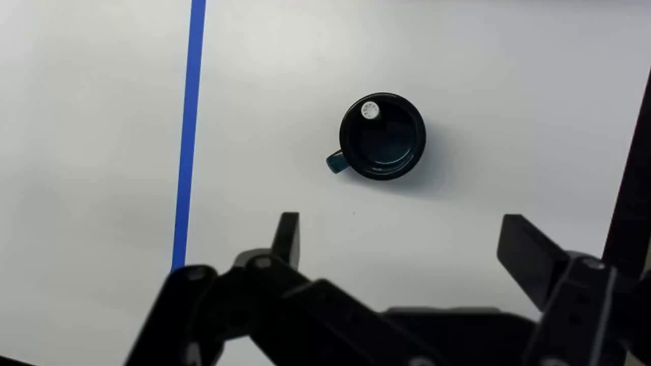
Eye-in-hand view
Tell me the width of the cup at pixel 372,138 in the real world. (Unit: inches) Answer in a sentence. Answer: A gripper closing on the cup at pixel 372,138 needs an opening of about 4.0 inches.
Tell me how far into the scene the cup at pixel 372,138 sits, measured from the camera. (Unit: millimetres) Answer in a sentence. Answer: The distance between the lens and the cup at pixel 372,138 is 521 millimetres.
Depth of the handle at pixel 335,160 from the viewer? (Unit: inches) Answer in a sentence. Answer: The handle at pixel 335,160 sits 18.6 inches from the camera.
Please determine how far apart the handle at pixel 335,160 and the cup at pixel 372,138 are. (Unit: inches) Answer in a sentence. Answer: Taking depth into account, the handle at pixel 335,160 and the cup at pixel 372,138 are 3.1 inches apart.
